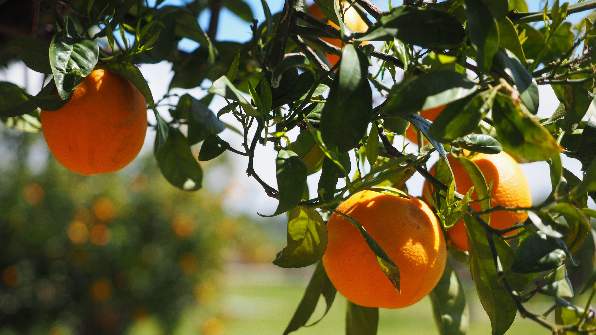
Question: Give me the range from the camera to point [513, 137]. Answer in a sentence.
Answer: From the viewpoint of this photo, point [513, 137] is 0.202 m away.

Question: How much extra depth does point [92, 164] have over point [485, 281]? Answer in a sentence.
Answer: Relative to the camera, point [92, 164] is deeper than point [485, 281] by 0.064 m.

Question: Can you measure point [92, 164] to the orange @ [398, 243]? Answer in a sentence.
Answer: A straight line from point [92, 164] to the orange @ [398, 243] would be 0.225 m long.

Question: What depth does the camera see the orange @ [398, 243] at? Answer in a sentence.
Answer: Relative to the camera, the orange @ [398, 243] sits at a depth of 0.312 m.

